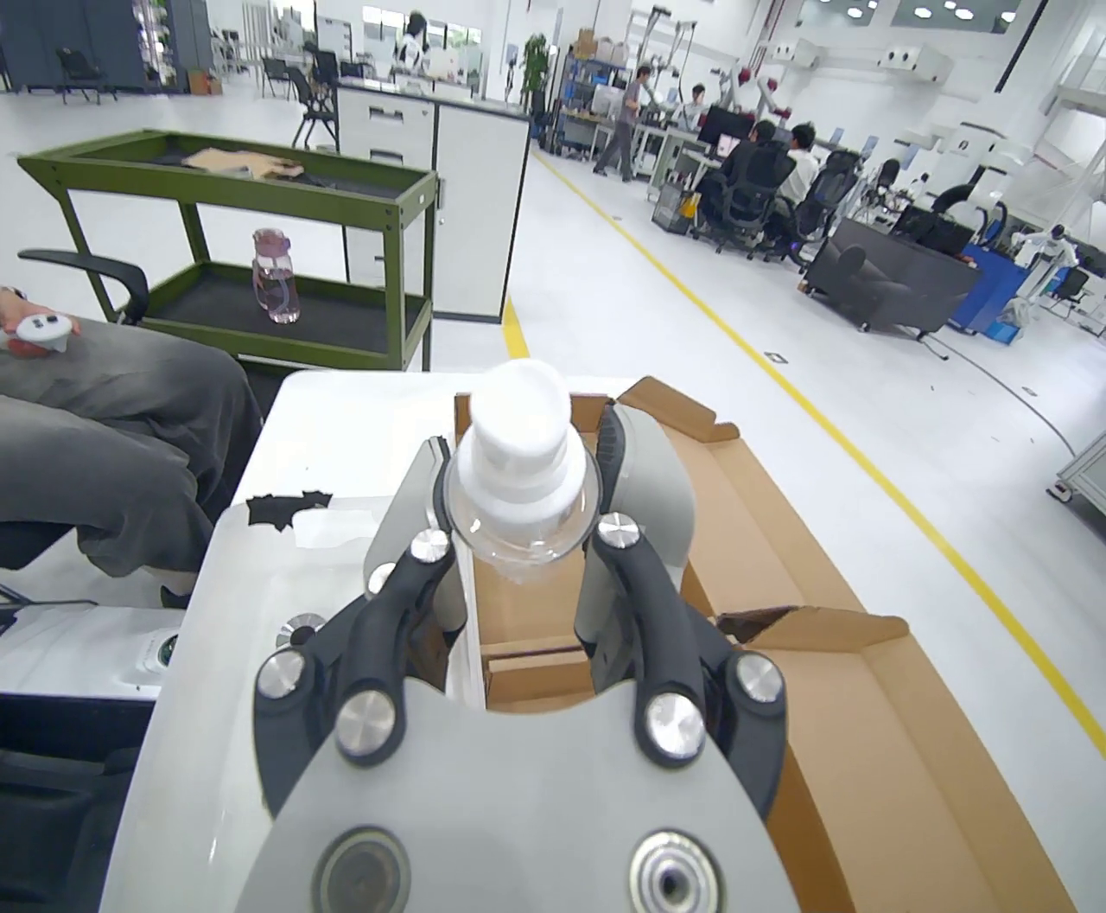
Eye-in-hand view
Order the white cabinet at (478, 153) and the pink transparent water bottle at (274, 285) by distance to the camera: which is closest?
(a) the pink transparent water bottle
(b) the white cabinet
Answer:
(a)
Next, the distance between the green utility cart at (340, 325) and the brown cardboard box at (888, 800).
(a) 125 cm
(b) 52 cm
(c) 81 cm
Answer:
(a)
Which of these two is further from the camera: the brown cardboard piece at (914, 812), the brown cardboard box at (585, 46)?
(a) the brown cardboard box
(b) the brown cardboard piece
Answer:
(a)
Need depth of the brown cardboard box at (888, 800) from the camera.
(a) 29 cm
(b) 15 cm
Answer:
(a)
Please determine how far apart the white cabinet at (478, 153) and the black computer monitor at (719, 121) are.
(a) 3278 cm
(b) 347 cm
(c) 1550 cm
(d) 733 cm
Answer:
(b)
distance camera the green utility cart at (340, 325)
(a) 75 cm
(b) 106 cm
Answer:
(b)
